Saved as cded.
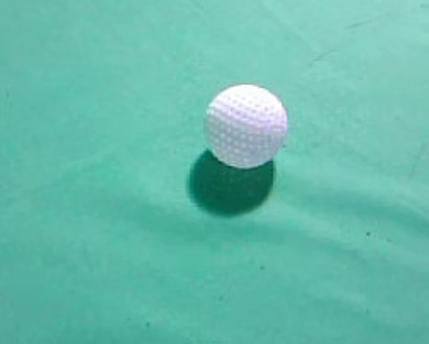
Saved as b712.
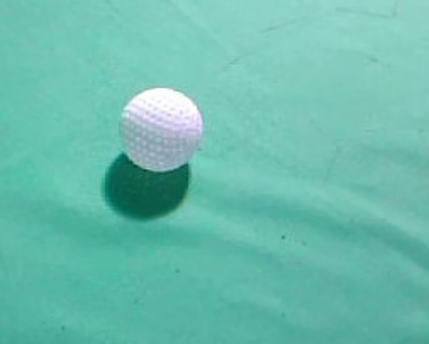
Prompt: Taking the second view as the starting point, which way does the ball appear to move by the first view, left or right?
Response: Right.

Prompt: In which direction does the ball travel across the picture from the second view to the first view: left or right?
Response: Right.

